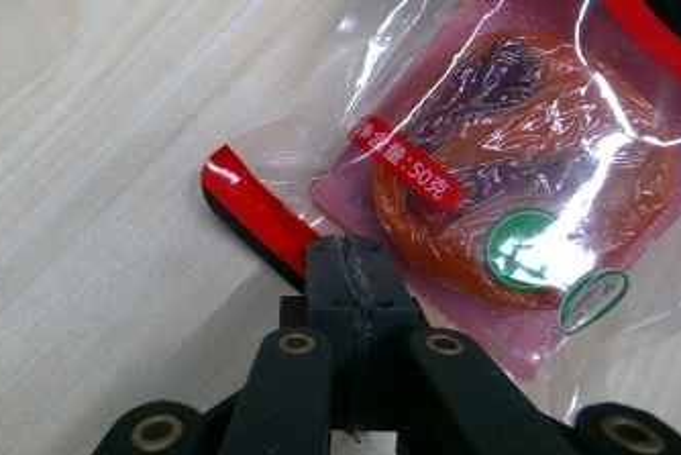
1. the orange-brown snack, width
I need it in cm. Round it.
About 6 centimetres.
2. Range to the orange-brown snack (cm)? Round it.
About 10 centimetres.
